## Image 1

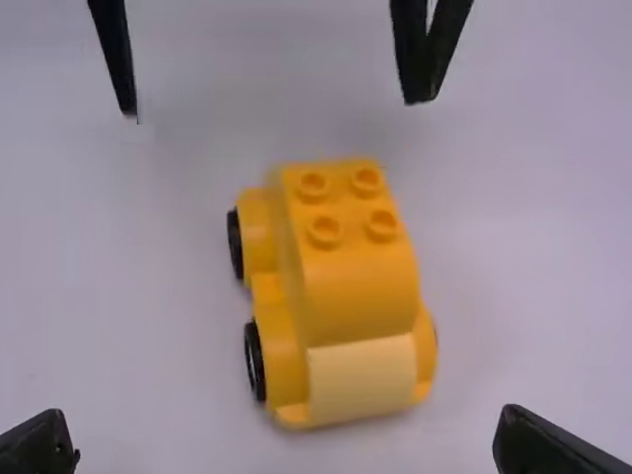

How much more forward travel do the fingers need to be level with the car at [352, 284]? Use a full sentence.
The remaining forward travel before the fingers are even with the car at [352, 284] is 3.9 cm.

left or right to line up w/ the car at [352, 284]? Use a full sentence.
For alignment with the car at [352, 284], the direction of travel is right.

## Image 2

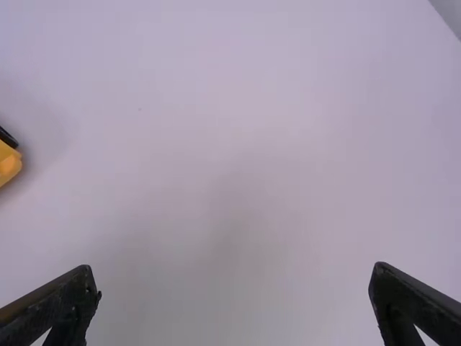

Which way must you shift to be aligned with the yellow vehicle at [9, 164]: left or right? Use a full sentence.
The side of the gripper that the yellow vehicle at [9, 164] is on is the left.

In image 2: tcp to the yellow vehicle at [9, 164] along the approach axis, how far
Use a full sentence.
The forward offset of the yellow vehicle at [9, 164] from the gripper's fingertips along the gripper's pointing direction is 5.6 cm.

